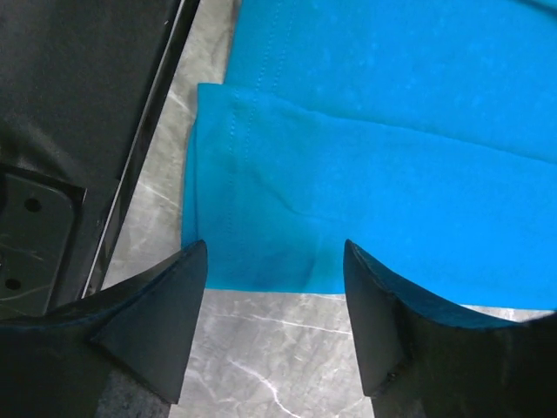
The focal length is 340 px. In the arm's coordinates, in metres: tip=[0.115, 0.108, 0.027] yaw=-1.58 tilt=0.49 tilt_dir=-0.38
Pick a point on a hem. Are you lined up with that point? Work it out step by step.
Hem: at (261, 252)
Spot straight below the gripper: (266, 226)
Error right in the image: about -0.003 m
Error up in the image: about -0.014 m
Image right, in the arm's axes = (cos(yaw), sin(yaw)) = (cos(-1.58), sin(-1.58)) = (-0.009, -1.000)
Image up, in the arm's axes = (-sin(yaw), cos(yaw)) = (1.000, -0.009)
Move = error right * image right + error up * image up = -0.003 * (-0.009, -1.000) + (-0.014) * (1.000, -0.009) = (-0.014, 0.003) m
New position = tip + move = (0.115, 0.108) + (-0.014, 0.003) = (0.101, 0.111) m
Length of the move = sqrt((-0.014)^2 + 0.003^2) = 0.014 m
Lined up (within 0.02 m)? 0.014 < 0.02, so yes
